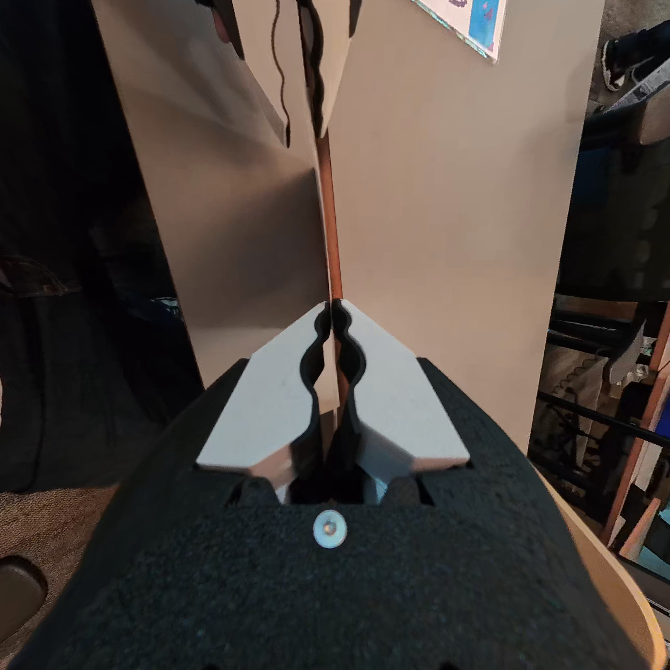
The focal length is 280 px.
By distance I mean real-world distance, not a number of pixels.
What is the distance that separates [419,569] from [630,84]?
335.4cm

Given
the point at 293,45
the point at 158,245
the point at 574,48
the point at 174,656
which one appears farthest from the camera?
the point at 158,245

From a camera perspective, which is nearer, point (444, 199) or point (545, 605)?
point (545, 605)

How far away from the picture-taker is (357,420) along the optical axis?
0.07m

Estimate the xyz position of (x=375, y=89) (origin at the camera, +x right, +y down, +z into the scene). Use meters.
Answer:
(0.045, -0.271, 0.310)

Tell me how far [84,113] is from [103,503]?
109.0 cm

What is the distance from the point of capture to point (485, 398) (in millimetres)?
606

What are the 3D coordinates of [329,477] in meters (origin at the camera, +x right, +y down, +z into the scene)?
(-0.006, 0.147, 0.291)

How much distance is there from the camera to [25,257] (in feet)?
0.91

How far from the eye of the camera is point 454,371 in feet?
1.72

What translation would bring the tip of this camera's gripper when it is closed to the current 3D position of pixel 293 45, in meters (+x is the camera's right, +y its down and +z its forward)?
(-0.037, -0.252, 0.107)

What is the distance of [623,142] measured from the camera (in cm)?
69.8

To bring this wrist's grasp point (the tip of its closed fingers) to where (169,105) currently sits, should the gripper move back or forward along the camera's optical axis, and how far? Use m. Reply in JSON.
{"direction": "forward", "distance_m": 0.072}

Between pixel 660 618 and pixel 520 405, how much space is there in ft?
9.13

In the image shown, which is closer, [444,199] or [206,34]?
[206,34]

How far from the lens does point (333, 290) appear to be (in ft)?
0.80

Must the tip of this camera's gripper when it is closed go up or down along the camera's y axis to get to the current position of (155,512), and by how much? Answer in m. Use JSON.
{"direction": "down", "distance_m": 0.050}

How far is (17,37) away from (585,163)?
3.663ft

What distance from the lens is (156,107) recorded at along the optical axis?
0.723 feet

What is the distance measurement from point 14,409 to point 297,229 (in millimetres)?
335

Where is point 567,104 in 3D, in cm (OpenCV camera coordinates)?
(41.3, -40.9, 49.9)

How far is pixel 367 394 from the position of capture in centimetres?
8.2

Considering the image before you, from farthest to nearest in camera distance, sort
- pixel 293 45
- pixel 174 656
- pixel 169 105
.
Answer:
pixel 293 45 > pixel 169 105 > pixel 174 656

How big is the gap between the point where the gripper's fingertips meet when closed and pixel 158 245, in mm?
832

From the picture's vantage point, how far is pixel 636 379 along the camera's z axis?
2.83 m

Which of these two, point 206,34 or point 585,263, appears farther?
point 585,263

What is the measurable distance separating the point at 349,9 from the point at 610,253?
1.02 meters
